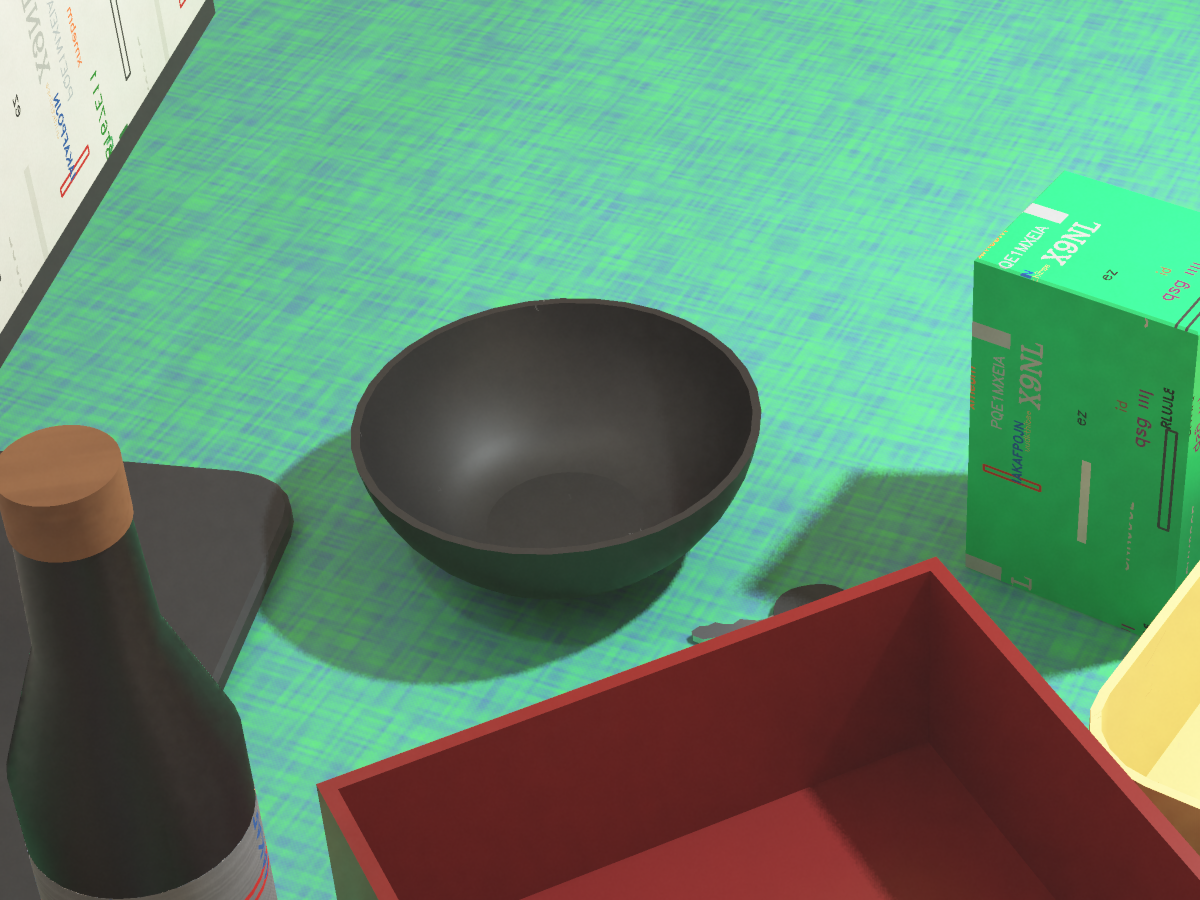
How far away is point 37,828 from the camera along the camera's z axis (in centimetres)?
68.2

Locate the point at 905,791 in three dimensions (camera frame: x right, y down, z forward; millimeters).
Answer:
(95, 106, 853)

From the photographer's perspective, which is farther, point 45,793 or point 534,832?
point 534,832

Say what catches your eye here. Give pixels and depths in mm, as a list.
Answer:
- bowl [557,444]: 990 mm

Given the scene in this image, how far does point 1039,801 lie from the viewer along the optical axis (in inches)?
31.62

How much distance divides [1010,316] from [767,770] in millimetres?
161

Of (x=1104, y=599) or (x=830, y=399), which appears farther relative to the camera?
(x=830, y=399)

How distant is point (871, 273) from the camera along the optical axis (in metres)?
1.07

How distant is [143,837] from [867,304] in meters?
0.46

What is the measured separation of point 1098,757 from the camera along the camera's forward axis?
2.493 feet

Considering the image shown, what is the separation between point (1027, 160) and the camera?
1.13m

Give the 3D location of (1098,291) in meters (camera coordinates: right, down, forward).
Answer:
(0.152, -0.048, 0.838)

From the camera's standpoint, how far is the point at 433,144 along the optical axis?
116.5 centimetres

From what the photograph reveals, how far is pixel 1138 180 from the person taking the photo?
1111 mm

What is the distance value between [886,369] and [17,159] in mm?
328

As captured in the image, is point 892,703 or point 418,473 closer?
point 892,703

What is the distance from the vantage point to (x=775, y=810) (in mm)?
850

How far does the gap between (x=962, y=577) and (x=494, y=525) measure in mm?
164
